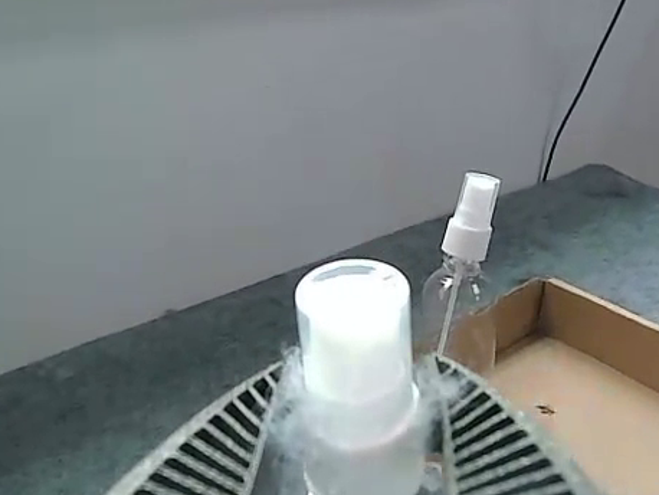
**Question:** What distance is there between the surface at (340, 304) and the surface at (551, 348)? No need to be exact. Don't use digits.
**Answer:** forty-seven centimetres

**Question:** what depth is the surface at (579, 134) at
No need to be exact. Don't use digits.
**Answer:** eighty-two centimetres

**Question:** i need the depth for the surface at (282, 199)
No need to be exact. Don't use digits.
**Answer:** sixty-two centimetres

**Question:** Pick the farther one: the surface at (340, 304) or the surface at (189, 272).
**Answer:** the surface at (189, 272)

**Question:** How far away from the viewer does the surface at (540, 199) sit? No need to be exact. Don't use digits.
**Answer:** seventy-nine centimetres

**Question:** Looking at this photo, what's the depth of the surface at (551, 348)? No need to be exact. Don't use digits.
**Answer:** fifty-four centimetres

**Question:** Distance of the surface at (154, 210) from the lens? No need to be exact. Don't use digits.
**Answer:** fifty-six centimetres

